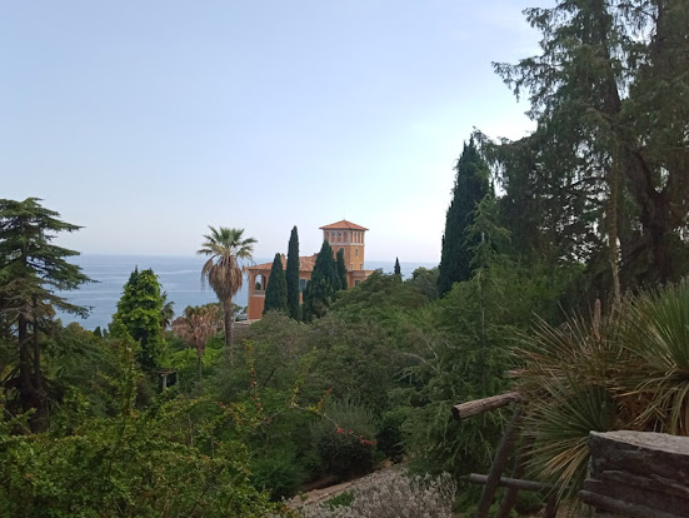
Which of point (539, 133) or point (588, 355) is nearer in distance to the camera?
point (588, 355)

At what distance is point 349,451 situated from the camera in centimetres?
1276

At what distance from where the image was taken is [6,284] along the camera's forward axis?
1683 centimetres

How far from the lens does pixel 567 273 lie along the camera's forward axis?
15.3 metres

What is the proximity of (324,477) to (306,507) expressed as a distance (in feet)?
14.4

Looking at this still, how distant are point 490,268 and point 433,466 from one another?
12.1ft

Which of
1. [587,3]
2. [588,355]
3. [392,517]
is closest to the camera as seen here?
[588,355]

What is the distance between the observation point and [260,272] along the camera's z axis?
59133mm

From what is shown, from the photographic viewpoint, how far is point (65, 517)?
3395 millimetres

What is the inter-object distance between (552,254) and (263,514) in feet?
39.7

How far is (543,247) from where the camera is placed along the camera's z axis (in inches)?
582

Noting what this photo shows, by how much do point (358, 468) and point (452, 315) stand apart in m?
5.21

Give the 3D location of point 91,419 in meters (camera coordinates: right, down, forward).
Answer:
(-1.86, 1.18, 4.31)

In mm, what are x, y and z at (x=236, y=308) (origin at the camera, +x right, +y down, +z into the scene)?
(-7407, 3398, 40399)

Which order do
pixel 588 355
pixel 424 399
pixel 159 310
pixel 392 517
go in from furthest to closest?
pixel 159 310
pixel 424 399
pixel 392 517
pixel 588 355

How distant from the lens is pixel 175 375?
33.7 meters

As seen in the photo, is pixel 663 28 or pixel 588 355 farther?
pixel 663 28

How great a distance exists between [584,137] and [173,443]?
12.1m

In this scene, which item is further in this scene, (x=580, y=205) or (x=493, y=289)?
(x=580, y=205)

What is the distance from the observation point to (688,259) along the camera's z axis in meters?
12.7

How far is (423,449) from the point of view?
929cm

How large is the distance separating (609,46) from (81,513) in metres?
14.6

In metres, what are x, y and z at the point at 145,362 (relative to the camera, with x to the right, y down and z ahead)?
(-10.25, 5.32, 30.19)
